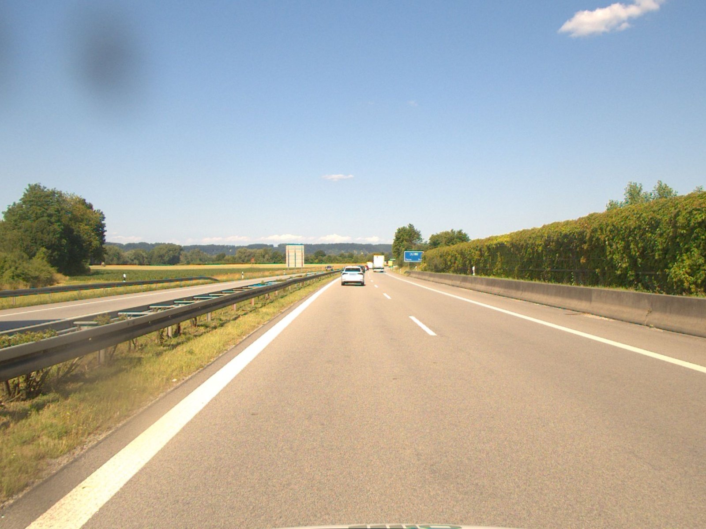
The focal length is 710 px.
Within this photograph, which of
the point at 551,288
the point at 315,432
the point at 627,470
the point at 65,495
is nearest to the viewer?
the point at 65,495

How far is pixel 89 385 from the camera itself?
354 inches

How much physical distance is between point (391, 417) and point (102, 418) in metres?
2.94

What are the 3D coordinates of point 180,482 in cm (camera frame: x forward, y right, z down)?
(528, -127, 153)

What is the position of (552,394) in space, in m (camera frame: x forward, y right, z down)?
(8.83, 2.48, 1.54)

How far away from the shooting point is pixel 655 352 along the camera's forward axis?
1306 cm

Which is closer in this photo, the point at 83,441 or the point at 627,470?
the point at 627,470

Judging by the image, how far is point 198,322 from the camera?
16655mm

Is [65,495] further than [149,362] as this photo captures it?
No

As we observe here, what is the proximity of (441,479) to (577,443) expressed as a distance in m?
1.73

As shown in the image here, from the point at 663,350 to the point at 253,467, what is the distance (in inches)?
407

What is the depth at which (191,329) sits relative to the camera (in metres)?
16.6

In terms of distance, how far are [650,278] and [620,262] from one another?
1758 millimetres

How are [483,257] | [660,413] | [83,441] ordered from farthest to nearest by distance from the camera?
[483,257], [660,413], [83,441]

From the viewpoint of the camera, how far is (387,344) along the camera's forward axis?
14.3m

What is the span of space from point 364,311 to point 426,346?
33.8 ft

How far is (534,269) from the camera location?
3961 cm

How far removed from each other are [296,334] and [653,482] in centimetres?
1160

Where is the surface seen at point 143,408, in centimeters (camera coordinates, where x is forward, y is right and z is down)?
(792, -231, 152)

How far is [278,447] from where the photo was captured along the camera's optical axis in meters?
6.17

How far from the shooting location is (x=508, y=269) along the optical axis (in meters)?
46.4

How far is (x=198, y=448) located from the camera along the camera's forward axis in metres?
6.14

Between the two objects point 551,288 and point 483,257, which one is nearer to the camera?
point 551,288
